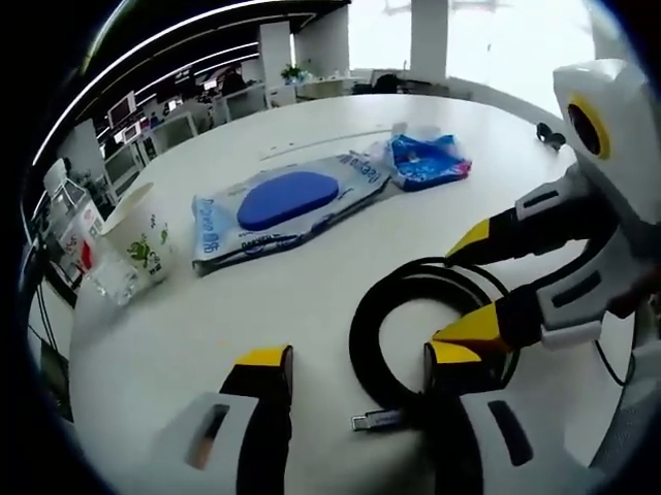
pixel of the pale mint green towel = not in this picture
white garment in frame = false
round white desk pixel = (310, 278)
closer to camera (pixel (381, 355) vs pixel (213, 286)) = pixel (381, 355)
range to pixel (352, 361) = 11.5 centimetres
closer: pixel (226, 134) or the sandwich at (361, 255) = not visible
